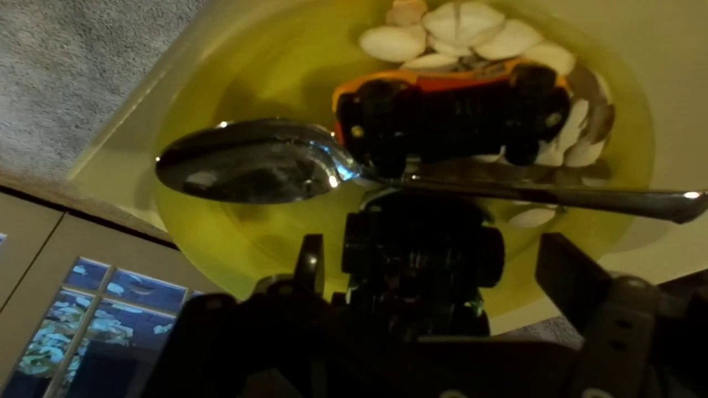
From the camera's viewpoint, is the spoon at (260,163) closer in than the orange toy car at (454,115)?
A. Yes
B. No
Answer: B
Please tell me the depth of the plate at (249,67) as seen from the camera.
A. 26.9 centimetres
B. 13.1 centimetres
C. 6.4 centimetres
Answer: B
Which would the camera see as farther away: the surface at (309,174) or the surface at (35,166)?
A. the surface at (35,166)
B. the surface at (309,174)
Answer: A
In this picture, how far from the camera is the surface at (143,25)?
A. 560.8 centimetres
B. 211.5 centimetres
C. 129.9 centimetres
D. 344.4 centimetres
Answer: C
